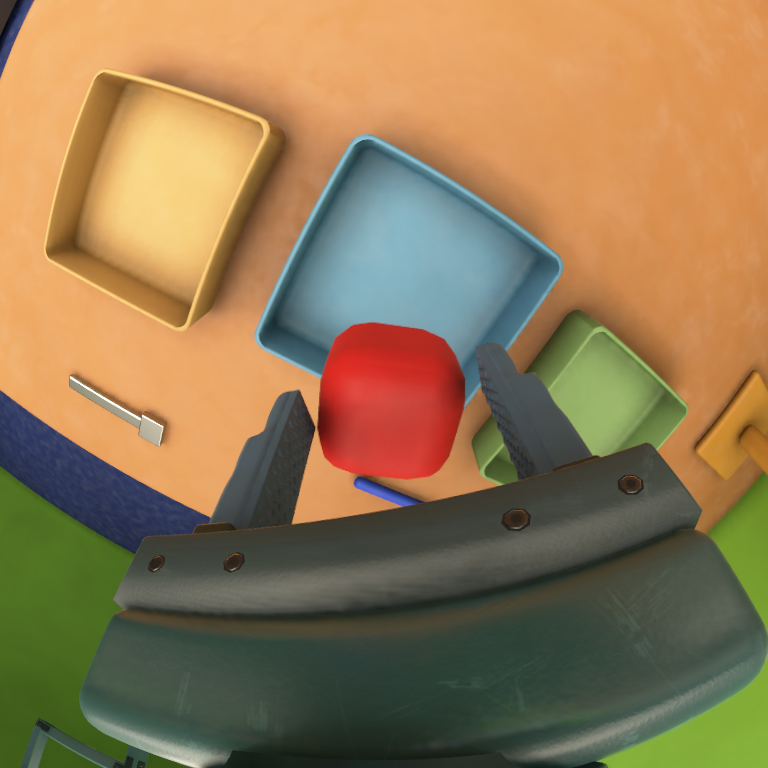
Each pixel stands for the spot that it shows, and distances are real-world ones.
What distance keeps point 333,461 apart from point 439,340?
69mm

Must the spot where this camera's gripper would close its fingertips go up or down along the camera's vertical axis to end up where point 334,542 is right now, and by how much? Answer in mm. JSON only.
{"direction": "down", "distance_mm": 25}

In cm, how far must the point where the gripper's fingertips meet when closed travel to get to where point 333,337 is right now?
17.7

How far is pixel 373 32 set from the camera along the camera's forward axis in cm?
20.3

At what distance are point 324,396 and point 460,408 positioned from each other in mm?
53

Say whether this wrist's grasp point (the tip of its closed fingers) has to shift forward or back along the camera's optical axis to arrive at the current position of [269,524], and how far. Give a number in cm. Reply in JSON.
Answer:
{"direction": "back", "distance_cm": 5.3}

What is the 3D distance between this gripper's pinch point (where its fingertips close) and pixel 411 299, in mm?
167

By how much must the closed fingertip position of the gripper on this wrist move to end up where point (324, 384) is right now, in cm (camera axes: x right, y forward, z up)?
(-2.6, -0.7, 0.2)

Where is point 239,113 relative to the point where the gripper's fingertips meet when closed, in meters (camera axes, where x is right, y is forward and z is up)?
(-0.097, 0.041, 0.178)

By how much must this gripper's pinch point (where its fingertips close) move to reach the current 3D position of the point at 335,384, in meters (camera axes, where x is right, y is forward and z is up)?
(-0.021, -0.012, 0.002)

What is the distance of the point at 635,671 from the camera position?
0.028m

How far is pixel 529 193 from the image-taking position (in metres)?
0.263

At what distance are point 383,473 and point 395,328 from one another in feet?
0.204

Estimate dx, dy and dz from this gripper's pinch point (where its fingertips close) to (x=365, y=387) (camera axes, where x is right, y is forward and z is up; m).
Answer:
(-0.009, -0.016, 0.001)

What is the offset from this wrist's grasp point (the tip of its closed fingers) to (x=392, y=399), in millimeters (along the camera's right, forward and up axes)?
(0, -15, -4)

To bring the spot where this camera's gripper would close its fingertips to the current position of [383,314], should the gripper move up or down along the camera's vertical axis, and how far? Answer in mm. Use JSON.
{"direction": "up", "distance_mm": 59}

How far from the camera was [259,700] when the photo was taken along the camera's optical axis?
37 millimetres

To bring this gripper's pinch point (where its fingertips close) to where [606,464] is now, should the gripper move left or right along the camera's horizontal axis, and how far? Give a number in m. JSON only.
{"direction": "right", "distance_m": 0.036}

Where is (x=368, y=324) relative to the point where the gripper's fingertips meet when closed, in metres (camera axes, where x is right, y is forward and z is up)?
(-0.010, 0.014, 0.028)

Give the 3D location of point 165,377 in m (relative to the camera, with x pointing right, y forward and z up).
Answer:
(-0.218, 0.341, 0.007)
